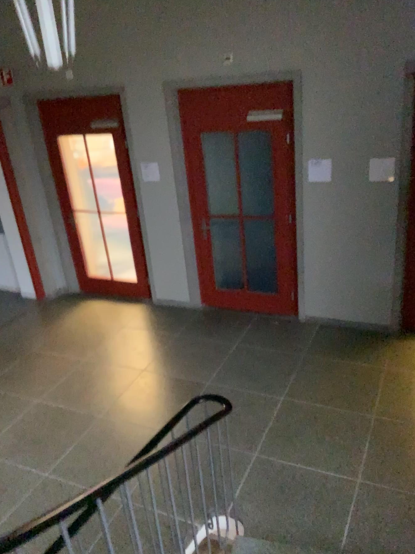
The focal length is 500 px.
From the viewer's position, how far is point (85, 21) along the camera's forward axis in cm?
484

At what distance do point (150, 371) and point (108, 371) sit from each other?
42 cm

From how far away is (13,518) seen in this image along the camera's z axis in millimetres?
3281

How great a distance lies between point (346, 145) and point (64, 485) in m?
3.57

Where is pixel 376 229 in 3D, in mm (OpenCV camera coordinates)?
(1568, -443, 4609)

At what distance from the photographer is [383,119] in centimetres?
421

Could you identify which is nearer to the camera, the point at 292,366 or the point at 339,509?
the point at 339,509

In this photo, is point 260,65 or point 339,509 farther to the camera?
point 260,65

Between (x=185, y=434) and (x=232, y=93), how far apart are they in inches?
139

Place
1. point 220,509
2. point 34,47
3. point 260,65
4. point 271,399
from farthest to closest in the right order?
point 260,65, point 271,399, point 220,509, point 34,47

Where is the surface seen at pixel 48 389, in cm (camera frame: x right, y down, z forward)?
(-145, 103, 457)

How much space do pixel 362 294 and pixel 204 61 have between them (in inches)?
106

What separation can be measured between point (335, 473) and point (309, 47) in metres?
3.39

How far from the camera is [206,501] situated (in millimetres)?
2991

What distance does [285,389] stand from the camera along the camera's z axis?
4236 millimetres

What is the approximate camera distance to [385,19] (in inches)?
154

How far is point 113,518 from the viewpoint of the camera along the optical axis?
9.21 ft

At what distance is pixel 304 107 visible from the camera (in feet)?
14.5

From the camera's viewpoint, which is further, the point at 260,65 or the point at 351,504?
the point at 260,65

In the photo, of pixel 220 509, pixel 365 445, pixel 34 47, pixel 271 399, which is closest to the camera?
pixel 34 47

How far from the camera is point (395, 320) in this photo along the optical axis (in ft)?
15.9

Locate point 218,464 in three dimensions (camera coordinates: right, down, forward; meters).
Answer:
(0.07, 1.16, 3.11)

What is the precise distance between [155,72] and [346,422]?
3673mm
